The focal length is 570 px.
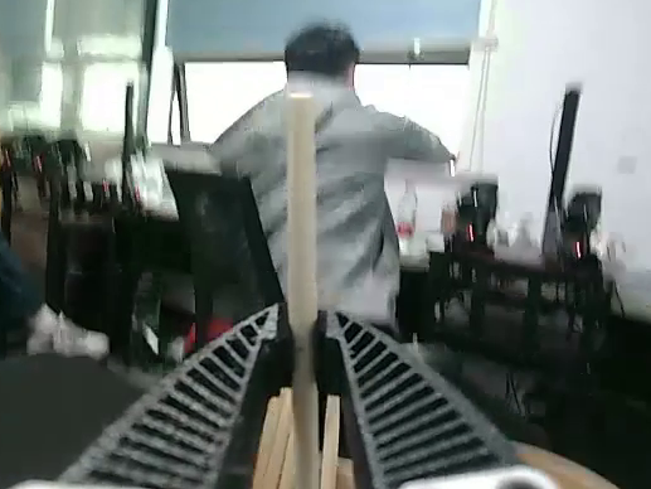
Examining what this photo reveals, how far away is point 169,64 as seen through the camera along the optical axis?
291.5 centimetres

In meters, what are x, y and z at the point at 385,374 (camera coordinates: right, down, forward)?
(0.011, 0.023, 0.104)

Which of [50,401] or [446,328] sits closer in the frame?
[50,401]

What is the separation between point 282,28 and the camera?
2516 millimetres

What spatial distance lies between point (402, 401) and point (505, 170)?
6.572 ft

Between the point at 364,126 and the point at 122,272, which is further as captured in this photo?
the point at 122,272

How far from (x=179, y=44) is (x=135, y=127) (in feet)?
1.574

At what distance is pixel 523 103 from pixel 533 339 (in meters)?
1.016

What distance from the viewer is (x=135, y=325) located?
2102 millimetres

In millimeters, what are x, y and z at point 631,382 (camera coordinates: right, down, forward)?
(709, 319, 1331)

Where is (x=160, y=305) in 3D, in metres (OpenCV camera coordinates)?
(-0.641, 0.236, 2.251)

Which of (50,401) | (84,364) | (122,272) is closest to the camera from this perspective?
(50,401)

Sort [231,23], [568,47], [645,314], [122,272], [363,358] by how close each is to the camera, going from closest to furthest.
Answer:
[363,358] < [645,314] < [568,47] < [122,272] < [231,23]

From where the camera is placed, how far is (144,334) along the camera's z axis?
2.116 meters

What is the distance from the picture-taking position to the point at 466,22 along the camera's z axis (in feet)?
6.752

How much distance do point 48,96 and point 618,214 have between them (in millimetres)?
2687

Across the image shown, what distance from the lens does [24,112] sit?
2.886m

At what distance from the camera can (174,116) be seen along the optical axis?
2938 mm

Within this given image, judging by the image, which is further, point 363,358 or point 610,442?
point 610,442

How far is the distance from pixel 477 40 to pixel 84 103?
206.2 centimetres

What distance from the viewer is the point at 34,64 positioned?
2887 millimetres

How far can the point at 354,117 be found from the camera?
1038mm

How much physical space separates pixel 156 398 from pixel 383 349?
0.042 metres
